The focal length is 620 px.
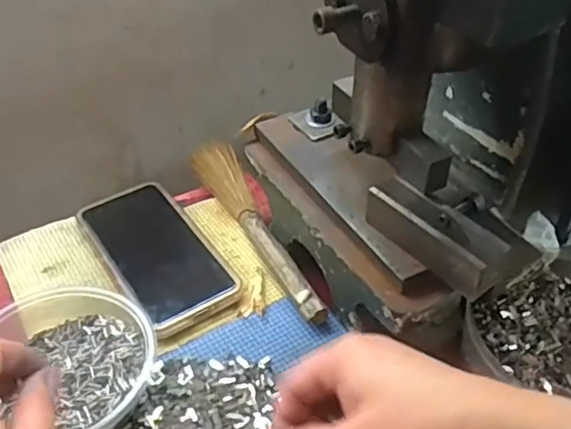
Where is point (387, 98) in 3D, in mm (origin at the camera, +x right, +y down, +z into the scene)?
(63, -72, 382)

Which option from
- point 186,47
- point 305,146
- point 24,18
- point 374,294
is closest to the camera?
point 374,294

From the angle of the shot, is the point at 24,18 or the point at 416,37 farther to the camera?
the point at 24,18

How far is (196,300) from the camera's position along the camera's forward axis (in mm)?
445

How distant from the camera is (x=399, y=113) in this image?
387 millimetres

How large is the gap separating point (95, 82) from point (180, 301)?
29.4cm

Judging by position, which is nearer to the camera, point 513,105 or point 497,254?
point 497,254

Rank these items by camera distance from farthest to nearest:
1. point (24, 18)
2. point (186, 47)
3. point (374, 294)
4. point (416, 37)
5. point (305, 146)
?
1. point (186, 47)
2. point (24, 18)
3. point (305, 146)
4. point (374, 294)
5. point (416, 37)

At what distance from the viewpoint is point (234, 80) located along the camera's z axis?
2.256 feet

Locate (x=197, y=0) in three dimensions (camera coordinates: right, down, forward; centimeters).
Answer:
(-8.8, -21.5, 62.2)

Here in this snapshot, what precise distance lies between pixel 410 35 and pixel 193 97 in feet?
1.287

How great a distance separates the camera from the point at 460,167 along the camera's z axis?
471 mm

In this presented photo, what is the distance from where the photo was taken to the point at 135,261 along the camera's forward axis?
47.2 cm

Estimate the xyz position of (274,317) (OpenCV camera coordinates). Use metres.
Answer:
(-0.008, 0.075, 0.449)

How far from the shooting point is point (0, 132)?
0.643 meters

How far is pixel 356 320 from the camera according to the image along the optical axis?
424 mm

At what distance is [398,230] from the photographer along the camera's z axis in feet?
1.270

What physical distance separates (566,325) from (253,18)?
0.427 metres

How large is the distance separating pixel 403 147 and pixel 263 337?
0.164 m

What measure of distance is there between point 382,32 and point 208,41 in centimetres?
35.9

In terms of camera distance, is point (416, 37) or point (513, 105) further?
point (513, 105)

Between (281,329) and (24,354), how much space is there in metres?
0.181

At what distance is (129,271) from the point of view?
0.466 m
